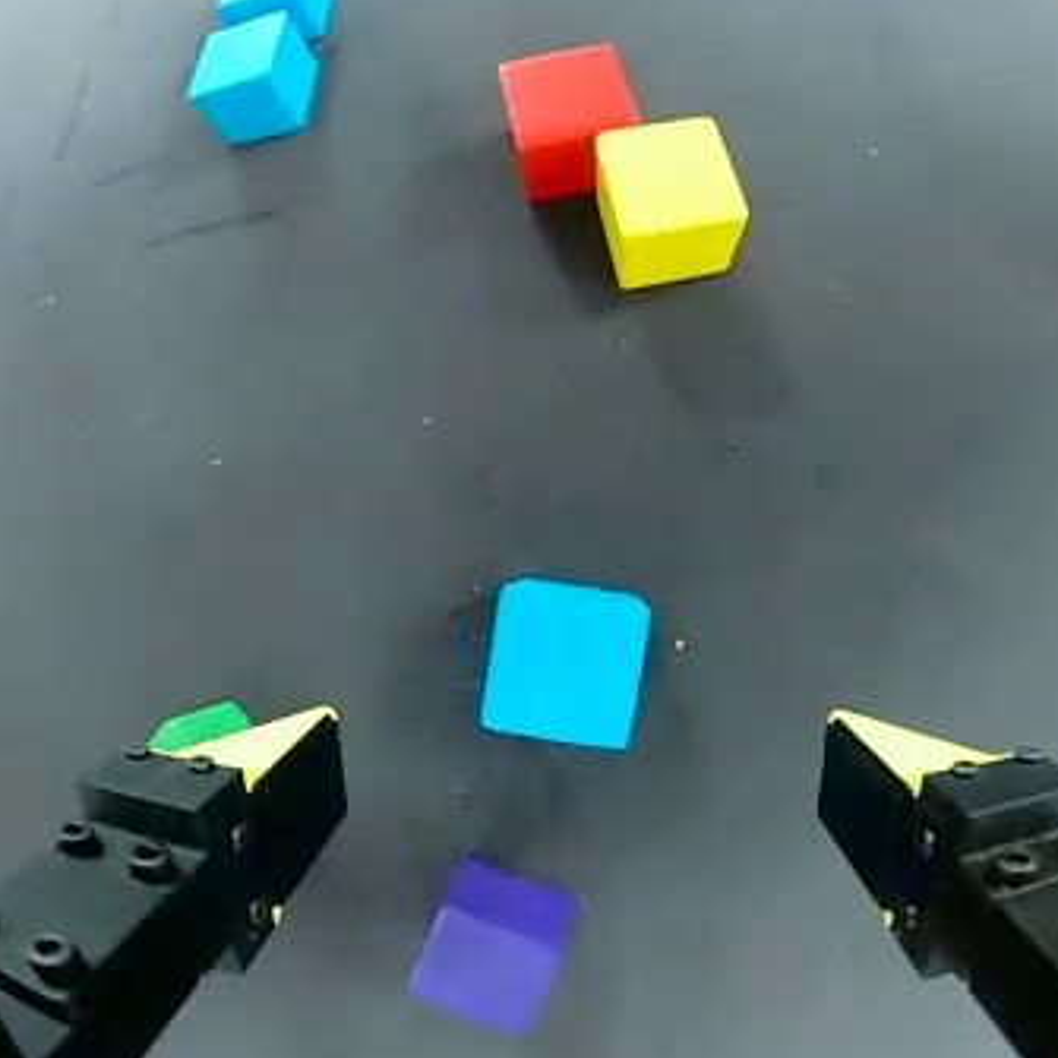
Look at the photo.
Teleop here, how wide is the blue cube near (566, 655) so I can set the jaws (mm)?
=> It measures about 30 mm.
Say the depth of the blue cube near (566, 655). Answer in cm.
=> It's roughly 12.9 cm from the lens.
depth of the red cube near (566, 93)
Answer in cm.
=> The depth is 14.5 cm.
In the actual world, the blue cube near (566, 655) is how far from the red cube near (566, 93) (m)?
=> My estimate is 0.132 m.
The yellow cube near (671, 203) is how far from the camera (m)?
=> It's 0.139 m away.
